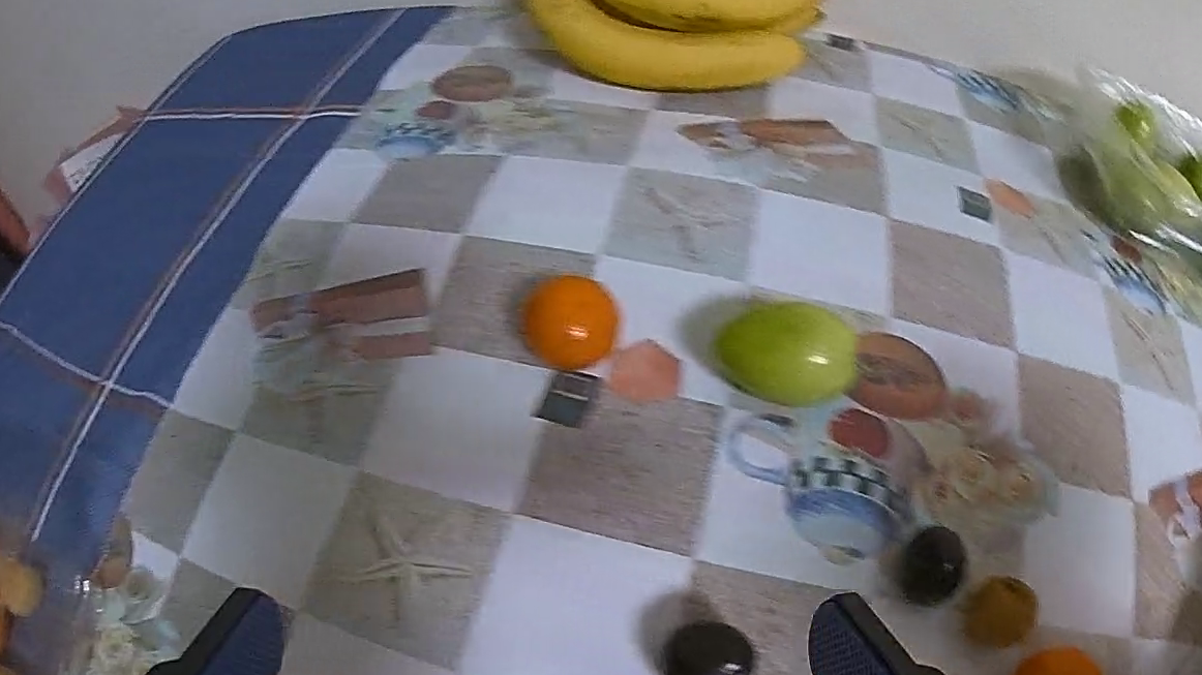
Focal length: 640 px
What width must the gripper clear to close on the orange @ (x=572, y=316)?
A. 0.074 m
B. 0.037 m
B. 0.037 m
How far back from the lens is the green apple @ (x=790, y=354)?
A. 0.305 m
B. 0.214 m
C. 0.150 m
B. 0.214 m
